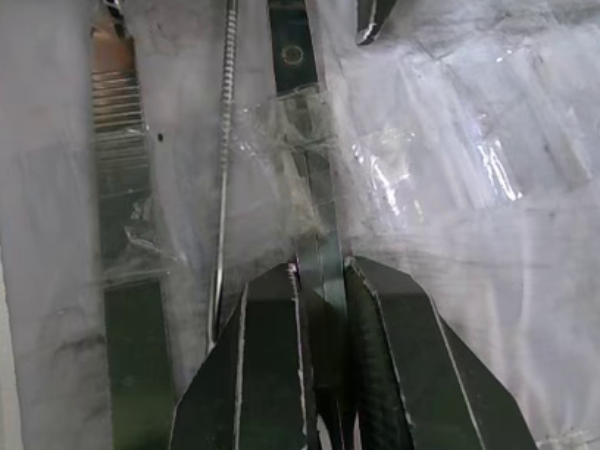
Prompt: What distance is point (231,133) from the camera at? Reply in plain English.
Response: The depth is 4.4 in.

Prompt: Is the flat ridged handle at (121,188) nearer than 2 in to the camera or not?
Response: No

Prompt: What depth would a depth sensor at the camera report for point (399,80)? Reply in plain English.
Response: 4.8 in.

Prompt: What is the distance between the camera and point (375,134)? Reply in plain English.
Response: Somewhere near 4.6 in.

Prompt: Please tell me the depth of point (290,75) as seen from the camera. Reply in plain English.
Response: About 4.7 in from the camera.

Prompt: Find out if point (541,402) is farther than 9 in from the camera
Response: No

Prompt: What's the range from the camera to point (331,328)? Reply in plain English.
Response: Depth: 3.9 in.

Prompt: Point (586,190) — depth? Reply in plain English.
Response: About 4.6 in.

